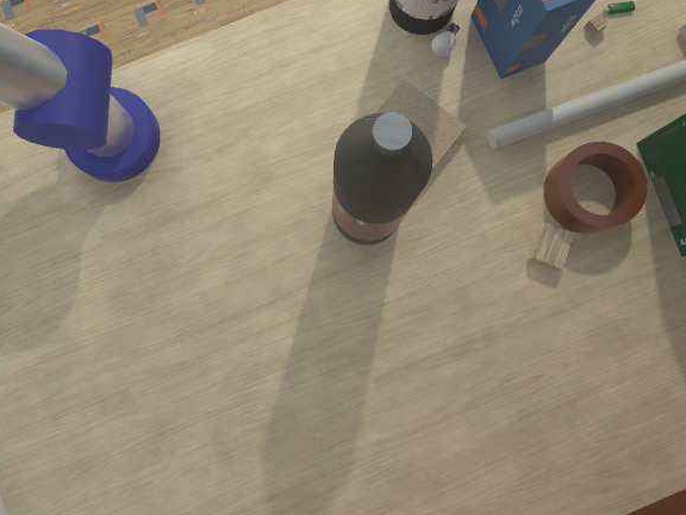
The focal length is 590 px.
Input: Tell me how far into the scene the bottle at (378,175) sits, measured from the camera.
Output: ~0.49 m
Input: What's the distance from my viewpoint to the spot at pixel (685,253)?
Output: ~0.75 m
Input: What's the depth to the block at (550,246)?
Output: ~0.74 m
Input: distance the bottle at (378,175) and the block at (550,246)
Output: ~0.34 m
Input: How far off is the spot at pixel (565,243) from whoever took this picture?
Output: ~0.74 m
